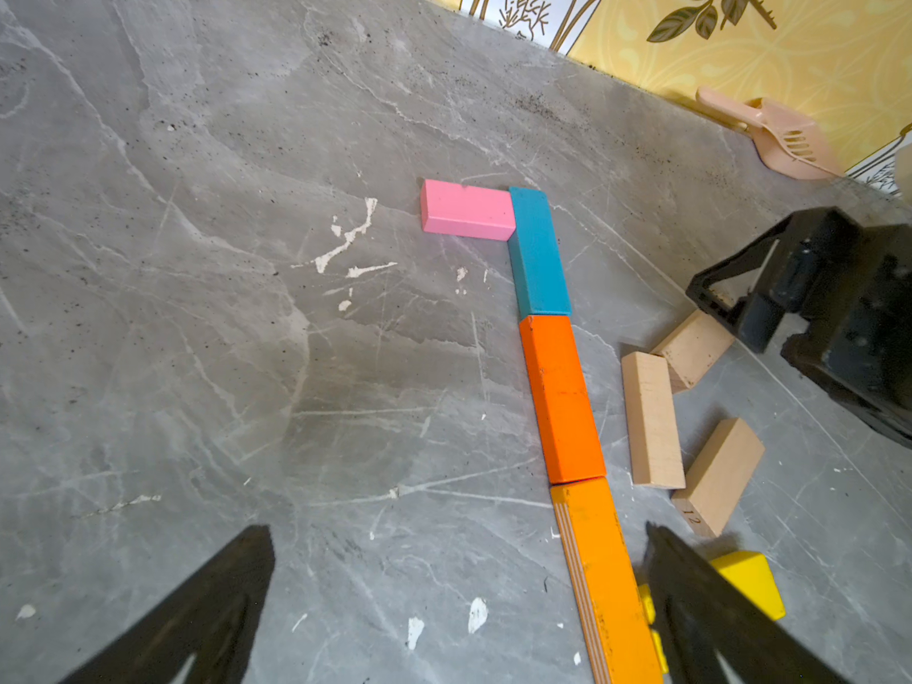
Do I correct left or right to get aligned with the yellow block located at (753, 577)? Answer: right
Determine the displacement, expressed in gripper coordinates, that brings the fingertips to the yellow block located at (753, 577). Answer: right by 6.6 inches, down by 4.7 inches, forward by 2.7 inches
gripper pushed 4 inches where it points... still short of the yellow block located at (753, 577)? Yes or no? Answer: no
